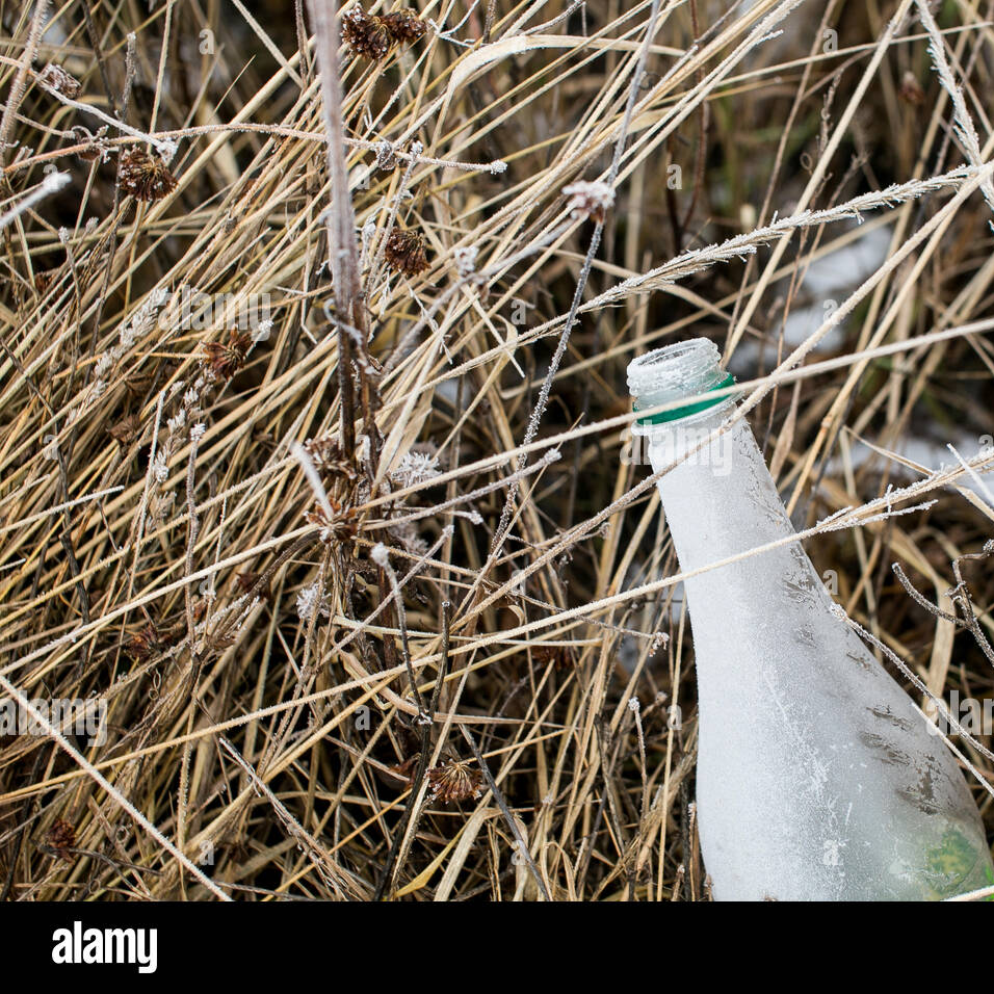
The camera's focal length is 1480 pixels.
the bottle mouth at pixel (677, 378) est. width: 3 centimeters
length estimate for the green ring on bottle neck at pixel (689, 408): 3 centimeters
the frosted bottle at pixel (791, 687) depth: 46 centimeters
